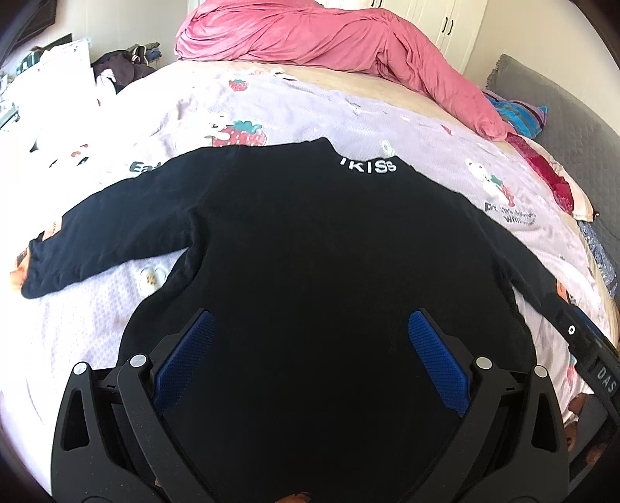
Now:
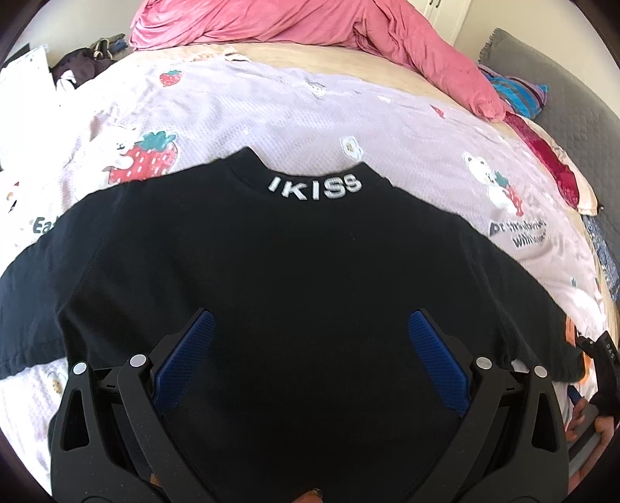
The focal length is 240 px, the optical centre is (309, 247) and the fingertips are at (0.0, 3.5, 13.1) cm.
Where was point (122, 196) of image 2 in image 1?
[235, 152]
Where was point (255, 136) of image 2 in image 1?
[323, 133]
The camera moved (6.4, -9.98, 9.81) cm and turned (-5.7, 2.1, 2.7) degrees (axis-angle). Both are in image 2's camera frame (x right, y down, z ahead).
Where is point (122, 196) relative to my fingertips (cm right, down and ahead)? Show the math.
Match in image 1: (235, 152)
Lens distortion: too large to triangulate
Depth ≈ 17.2 cm
Right of the camera ≈ -17.8 cm
Down from the camera ≈ -4.8 cm
Offset = (right, down, depth) - fingertips = (-17.8, -4.8, 17.2) - (0.0, 3.5, 13.1) = (-17.8, -8.3, 4.1) cm
Is that point where the fingertips would close? no
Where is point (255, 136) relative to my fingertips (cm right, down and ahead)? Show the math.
Match in image 1: (323, 133)
Lens distortion: too large to triangulate
Depth ≈ 25.9 cm
Right of the camera ≈ -6.5 cm
Down from the camera ≈ -13.3 cm
Offset = (right, down, depth) - fingertips = (-6.5, -13.3, 25.9) - (0.0, 3.5, 13.1) = (-6.5, -16.8, 12.8) cm
Is that point where the fingertips would close? no
